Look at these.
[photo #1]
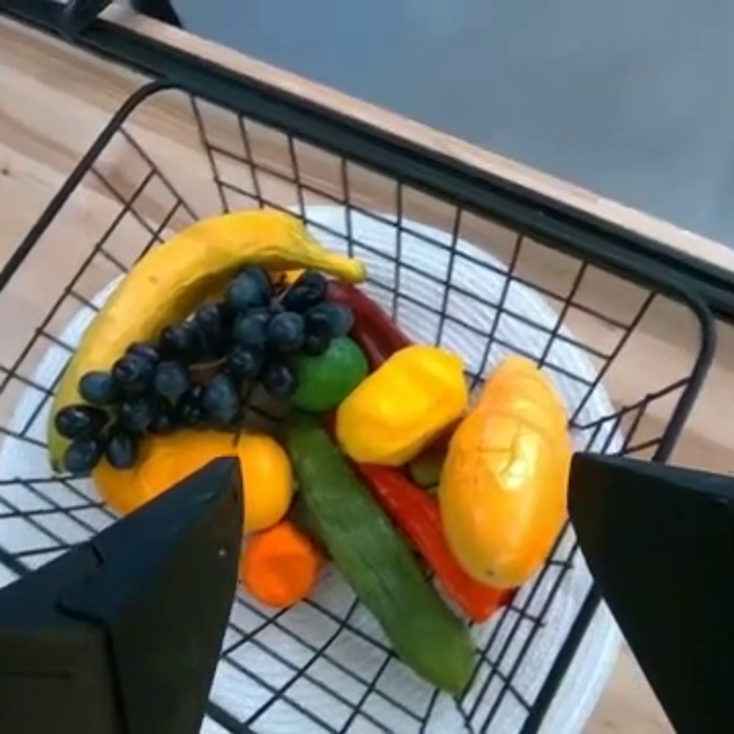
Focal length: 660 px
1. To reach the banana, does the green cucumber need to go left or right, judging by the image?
Left.
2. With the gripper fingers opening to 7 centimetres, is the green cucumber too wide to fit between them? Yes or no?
No.
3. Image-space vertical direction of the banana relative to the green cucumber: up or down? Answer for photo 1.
Up.
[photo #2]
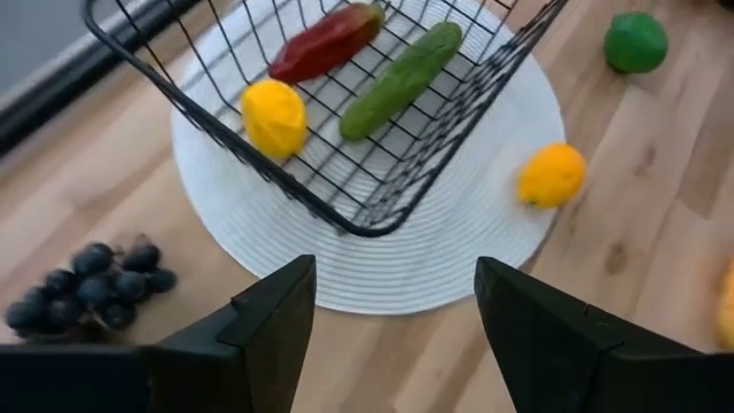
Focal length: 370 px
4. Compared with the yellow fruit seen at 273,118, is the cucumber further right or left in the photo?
Right.
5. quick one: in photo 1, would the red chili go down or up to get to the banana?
Up.
